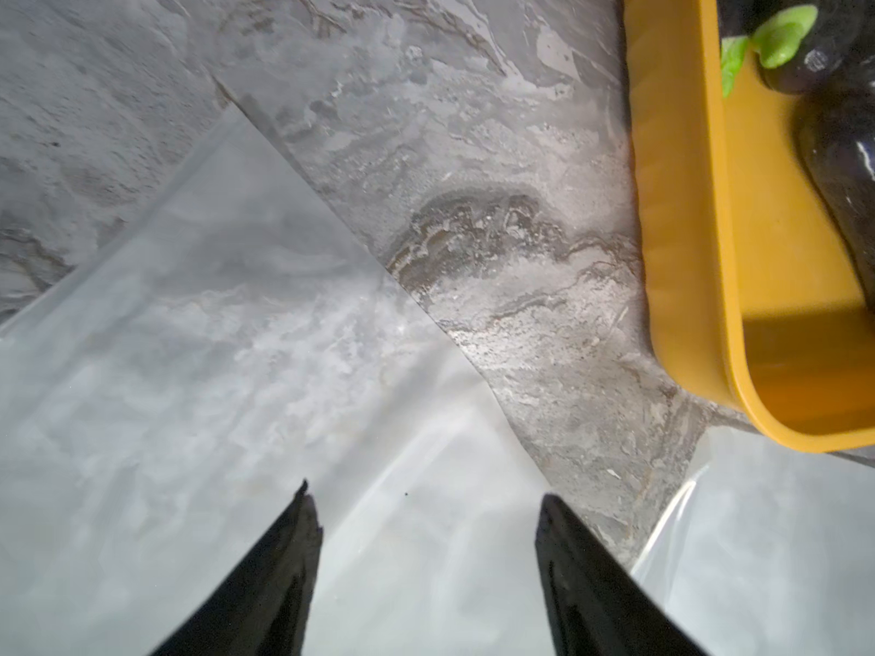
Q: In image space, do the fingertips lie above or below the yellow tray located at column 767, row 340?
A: The fingertips appear below the yellow tray located at column 767, row 340 in the picture.
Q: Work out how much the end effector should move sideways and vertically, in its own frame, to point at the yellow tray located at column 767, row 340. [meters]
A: It's 0.229 meters to the right and 0.041 meters down in the gripper's frame.
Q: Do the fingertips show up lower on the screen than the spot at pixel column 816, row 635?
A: No.
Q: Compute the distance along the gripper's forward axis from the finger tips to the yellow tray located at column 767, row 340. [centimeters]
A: Roughly 15.0 centimeters.
